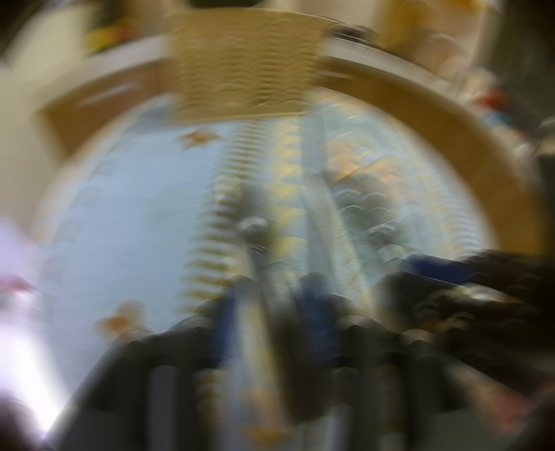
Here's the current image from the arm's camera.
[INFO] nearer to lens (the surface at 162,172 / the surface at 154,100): the surface at 162,172
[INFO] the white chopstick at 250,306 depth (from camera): 12.7 cm
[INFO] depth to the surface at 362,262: 15.8 cm
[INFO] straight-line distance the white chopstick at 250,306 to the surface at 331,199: 11.7 cm
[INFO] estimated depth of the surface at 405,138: 30.2 cm
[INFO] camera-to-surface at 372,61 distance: 35.9 cm
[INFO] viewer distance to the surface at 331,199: 18.8 cm
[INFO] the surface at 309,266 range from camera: 15.0 cm
